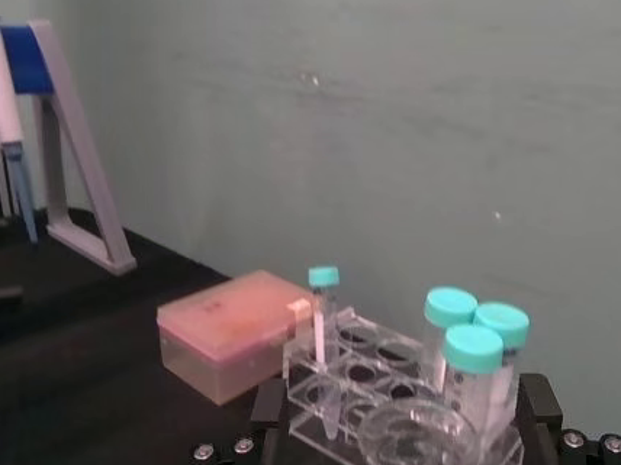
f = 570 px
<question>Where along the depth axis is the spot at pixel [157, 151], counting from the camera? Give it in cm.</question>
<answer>121.0 cm.</answer>
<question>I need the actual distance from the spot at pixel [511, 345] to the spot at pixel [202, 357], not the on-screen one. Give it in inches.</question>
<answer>9.3 in.</answer>
